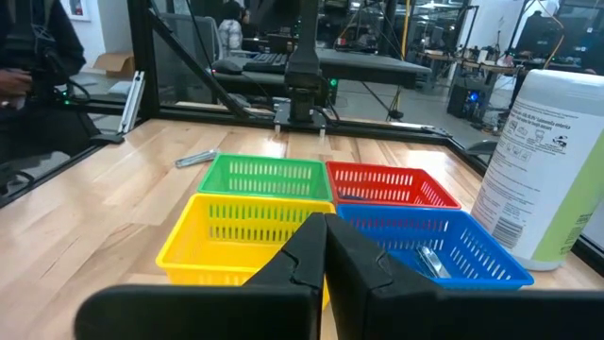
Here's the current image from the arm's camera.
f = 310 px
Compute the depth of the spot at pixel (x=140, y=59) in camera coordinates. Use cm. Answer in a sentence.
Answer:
In camera coordinates, the spot at pixel (x=140, y=59) has a depth of 68 centimetres.
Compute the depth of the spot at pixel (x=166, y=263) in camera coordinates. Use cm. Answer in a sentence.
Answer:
In camera coordinates, the spot at pixel (x=166, y=263) has a depth of 24 centimetres.
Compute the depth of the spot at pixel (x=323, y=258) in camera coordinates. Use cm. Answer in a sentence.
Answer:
In camera coordinates, the spot at pixel (x=323, y=258) has a depth of 7 centimetres.
